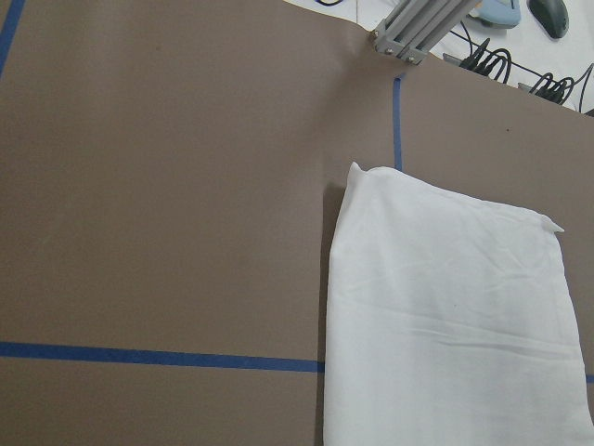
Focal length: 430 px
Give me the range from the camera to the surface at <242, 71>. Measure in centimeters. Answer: The surface at <242, 71> sits about 44.6 cm away.
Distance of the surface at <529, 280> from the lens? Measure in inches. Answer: 20.5 in.
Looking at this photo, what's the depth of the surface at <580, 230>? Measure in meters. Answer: The camera is 0.595 m from the surface at <580, 230>.
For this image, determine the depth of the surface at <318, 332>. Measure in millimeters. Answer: Somewhere near 396 mm.
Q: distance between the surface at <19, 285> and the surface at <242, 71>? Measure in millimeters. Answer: It's about 283 mm.
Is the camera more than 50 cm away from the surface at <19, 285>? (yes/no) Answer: No
